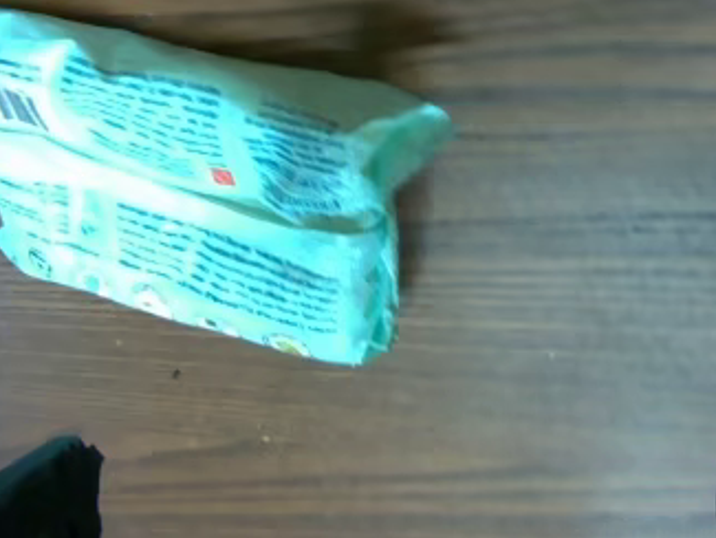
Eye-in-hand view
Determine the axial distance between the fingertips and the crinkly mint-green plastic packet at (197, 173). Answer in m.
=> 0.075 metres
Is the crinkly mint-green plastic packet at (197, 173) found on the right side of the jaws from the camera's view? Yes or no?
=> no
